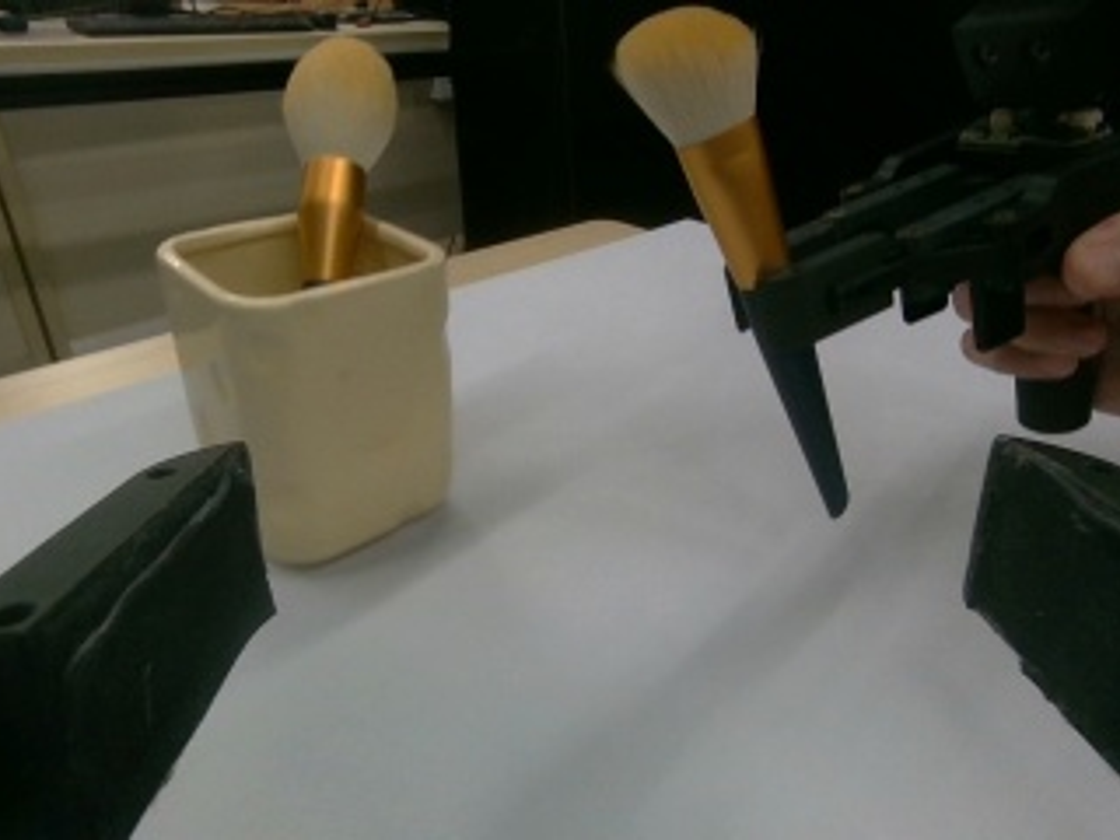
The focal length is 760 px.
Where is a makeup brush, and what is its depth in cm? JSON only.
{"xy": [341, 103], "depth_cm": 27.2}
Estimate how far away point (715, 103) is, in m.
0.192
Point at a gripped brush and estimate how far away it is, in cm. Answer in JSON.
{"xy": [684, 64], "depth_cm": 18.6}
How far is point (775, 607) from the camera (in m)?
0.276
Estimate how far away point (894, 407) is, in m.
0.407
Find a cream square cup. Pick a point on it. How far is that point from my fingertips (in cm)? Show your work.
Where the fingertips would meet: pixel (604, 470), depth ~ 11.4 cm
Cream square cup: pixel (313, 365), depth ~ 23.8 cm
Forward = object depth - fingertip depth = 23.8 - 11.4 = 12.4 cm
Right of the fingertips ~ -8.1 cm
Down from the fingertips ~ -2.5 cm
Distance = sqrt(forward**2 + right**2 + down**2) = sqrt(12.4**2 + (-8.1)**2 + (-2.5)**2) = 15.0 cm
